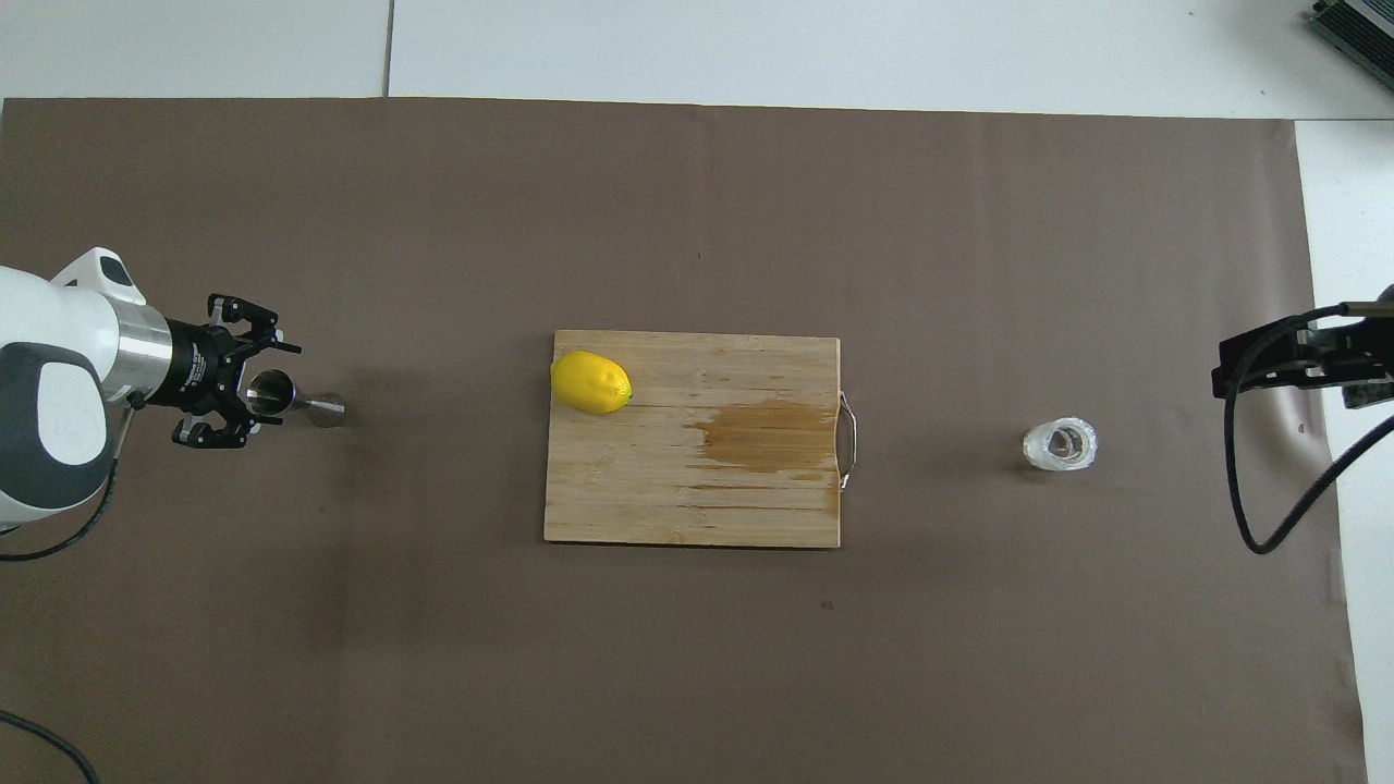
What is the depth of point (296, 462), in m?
0.86
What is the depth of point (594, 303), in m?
0.89
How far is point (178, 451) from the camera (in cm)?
85.7
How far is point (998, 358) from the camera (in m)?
0.89
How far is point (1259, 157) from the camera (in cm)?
93.1
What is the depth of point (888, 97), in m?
0.94
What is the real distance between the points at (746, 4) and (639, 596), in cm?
75.2
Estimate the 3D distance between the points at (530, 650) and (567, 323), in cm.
37.6
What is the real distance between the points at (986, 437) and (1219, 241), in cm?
37.8
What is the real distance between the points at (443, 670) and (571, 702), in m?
0.15
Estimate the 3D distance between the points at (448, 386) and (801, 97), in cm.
56.2
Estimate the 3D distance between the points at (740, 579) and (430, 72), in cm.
72.8
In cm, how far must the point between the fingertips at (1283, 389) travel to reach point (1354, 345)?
11.1
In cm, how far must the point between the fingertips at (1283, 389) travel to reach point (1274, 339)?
11.2
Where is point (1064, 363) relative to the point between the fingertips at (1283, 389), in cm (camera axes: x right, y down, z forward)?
2.2, -3.3, 35.9
